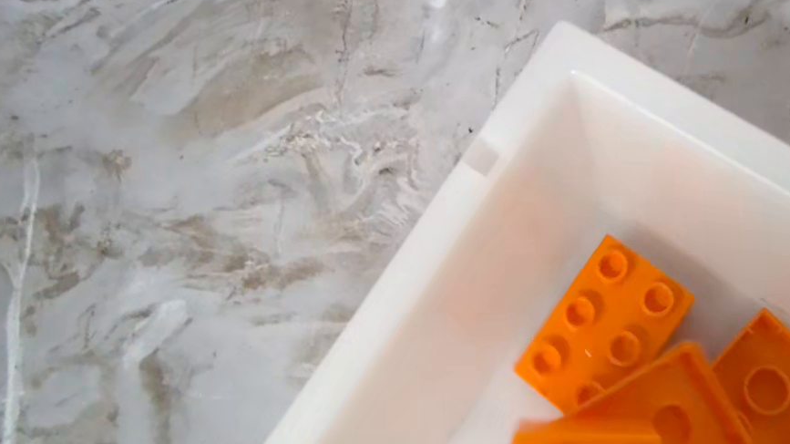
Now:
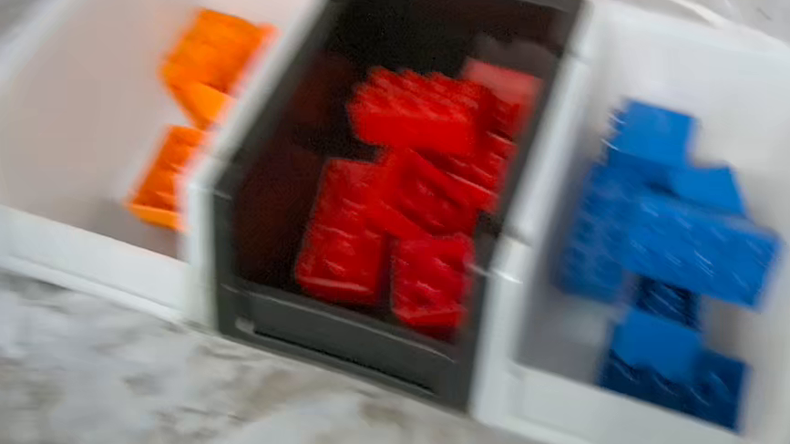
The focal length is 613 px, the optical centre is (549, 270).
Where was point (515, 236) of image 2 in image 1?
out of view
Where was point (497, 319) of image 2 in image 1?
out of view
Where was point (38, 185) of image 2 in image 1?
out of view
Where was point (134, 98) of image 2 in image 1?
[465, 380]
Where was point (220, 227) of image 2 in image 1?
out of view
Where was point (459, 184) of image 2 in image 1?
out of view
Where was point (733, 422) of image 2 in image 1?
out of view
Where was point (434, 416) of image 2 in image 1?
out of view
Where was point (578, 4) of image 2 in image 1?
out of view
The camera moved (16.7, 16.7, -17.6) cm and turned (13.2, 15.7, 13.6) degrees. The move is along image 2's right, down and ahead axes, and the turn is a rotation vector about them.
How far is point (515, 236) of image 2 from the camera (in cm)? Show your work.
In image 1: out of view, so can't triangulate
Depth by eye ≈ 23.3 cm
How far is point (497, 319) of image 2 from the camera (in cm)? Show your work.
In image 1: out of view, so can't triangulate
Depth by eye ≈ 23.3 cm
